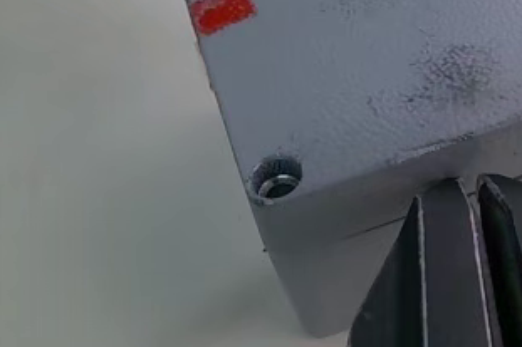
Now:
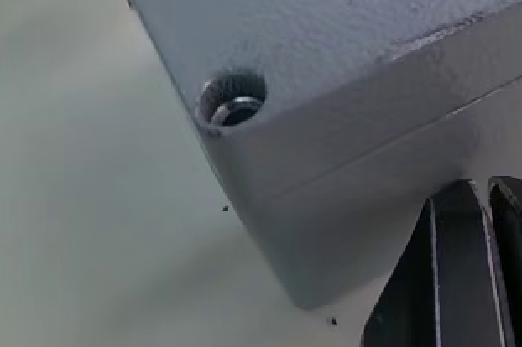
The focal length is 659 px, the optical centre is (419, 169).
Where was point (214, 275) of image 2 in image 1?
[253, 306]
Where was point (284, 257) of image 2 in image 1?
[317, 292]
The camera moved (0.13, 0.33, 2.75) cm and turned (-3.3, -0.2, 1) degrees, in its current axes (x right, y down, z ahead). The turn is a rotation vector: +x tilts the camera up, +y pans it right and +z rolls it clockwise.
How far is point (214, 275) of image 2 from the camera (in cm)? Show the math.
Same point in image 1: (253, 306)
Lens distortion: small
Corrected for the turn = (253, 306) rotated by (3.3, 0.2, -1) degrees = (259, 270)
Shift in x = 259 − 214 = 45 px
Pixels from centre = 259 − 419 = -160 px
Depth = (focal length × move right − pixels from centre × move ahead) / shift = (659 × 0.13 − (-160) × 2.75) / 45 = (85.67 − (-440)) / 45 = 525.67 / 45 = 11.7 cm
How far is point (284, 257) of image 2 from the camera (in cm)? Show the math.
Same point in image 1: (317, 292)
Lens distortion: small
Corrected for the turn = (317, 292) rotated by (3.3, 0.2, -1) degrees = (322, 255)
Shift in x = 322 − 284 = 38 px
Pixels from centre = 322 − 419 = -97 px
Depth = (focal length × move right − pixels from centre × move ahead) / shift = (659 × 0.13 − (-97) × 2.75) / 38 = (85.67 − (-266.75)) / 38 = 352.42 / 38 = 9.3 cm
